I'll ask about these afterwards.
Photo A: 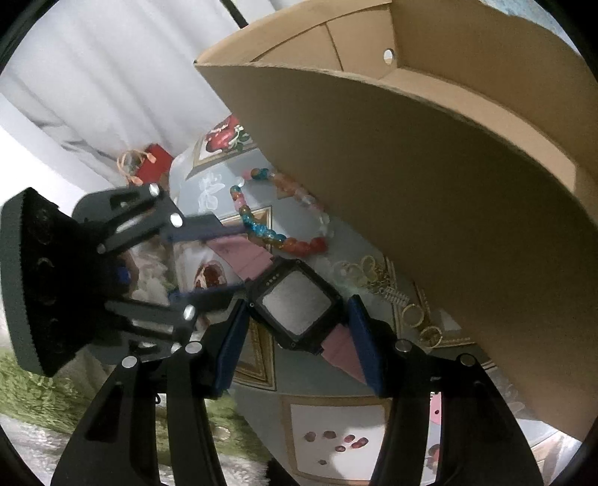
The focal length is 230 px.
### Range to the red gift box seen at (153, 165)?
It's about 33.4 inches away.

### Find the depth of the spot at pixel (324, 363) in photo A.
It's about 4.5 inches away.

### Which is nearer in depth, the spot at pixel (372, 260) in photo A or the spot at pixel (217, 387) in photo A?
The spot at pixel (217, 387) in photo A is nearer.

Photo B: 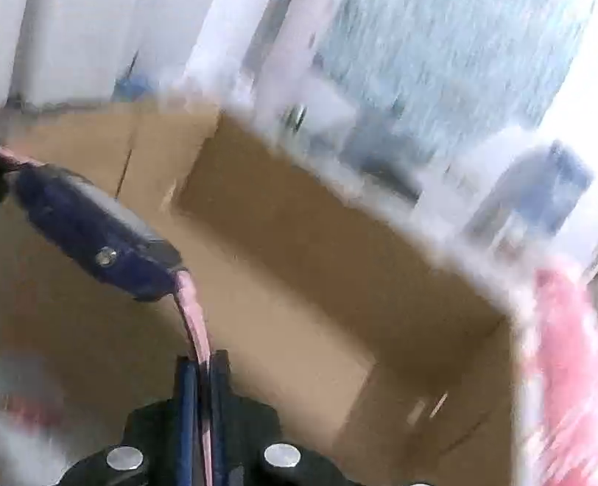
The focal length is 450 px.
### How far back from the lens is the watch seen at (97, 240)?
I'd estimate 3.9 inches.

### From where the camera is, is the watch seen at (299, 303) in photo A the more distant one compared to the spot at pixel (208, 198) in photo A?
No.

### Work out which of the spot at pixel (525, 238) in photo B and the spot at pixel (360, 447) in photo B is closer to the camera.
The spot at pixel (360, 447) in photo B is closest.

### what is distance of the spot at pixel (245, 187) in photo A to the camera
About 7.5 inches from the camera.

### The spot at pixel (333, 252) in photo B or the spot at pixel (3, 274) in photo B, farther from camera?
I think the spot at pixel (333, 252) in photo B.

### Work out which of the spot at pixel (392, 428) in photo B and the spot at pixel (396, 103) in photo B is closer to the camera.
The spot at pixel (392, 428) in photo B.

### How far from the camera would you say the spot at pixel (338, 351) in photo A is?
That's 4.1 inches.

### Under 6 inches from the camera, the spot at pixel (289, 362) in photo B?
No.

